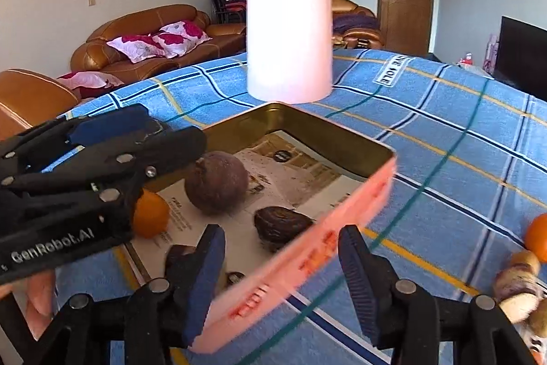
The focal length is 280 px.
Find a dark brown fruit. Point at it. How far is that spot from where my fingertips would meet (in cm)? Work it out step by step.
Where the fingertips would meet: pixel (282, 236), depth ≈ 12.9 cm
Dark brown fruit: pixel (216, 182), depth ≈ 19.5 cm
Forward = object depth - fingertip depth = 19.5 - 12.9 = 6.6 cm
Right of the fingertips ≈ -4.6 cm
Down from the fingertips ≈ -1.9 cm
Distance = √(forward² + right² + down²) = √(6.6² + (-4.6)² + (-1.9)²) = 8.3 cm
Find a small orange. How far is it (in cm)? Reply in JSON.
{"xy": [152, 210], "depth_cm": 19.0}
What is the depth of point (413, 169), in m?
0.261
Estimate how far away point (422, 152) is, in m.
0.286
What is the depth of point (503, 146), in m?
0.284
